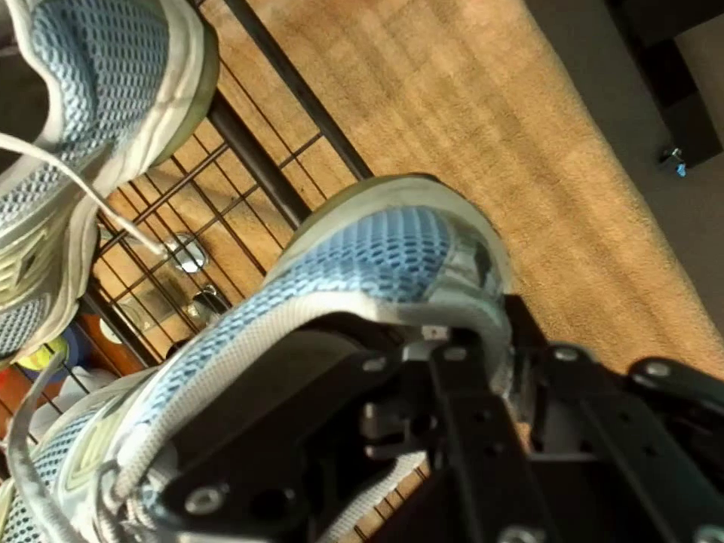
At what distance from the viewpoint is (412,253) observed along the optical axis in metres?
0.15

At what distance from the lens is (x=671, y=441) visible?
0.296 feet

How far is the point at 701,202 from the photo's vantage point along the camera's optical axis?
1.24 m

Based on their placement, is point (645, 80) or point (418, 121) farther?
point (645, 80)

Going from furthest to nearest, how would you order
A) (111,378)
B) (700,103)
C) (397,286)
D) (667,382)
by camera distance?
1. (700,103)
2. (111,378)
3. (397,286)
4. (667,382)

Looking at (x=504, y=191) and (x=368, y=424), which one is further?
(x=504, y=191)

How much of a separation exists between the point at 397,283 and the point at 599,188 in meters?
0.47

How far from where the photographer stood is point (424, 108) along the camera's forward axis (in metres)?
0.56

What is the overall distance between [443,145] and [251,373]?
18.14 inches

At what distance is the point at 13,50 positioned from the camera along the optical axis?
0.25 m

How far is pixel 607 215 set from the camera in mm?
556

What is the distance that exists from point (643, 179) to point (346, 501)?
1.33 metres

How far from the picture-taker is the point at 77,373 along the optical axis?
2.358 feet

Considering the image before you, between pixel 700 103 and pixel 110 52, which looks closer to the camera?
pixel 110 52

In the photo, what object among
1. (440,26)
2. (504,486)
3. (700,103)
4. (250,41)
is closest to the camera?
(504,486)

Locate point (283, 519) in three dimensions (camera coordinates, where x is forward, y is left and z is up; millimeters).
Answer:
(86, 12, -39)

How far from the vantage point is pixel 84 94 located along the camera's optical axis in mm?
205

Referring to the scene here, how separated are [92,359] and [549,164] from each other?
61.4 cm

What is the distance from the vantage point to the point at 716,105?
1.18 m

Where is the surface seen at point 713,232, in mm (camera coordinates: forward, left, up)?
(1253, -811, 90)

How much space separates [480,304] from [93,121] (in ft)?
0.55

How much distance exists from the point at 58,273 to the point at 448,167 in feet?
1.28

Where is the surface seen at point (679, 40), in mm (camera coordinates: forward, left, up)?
(1163, -677, 494)
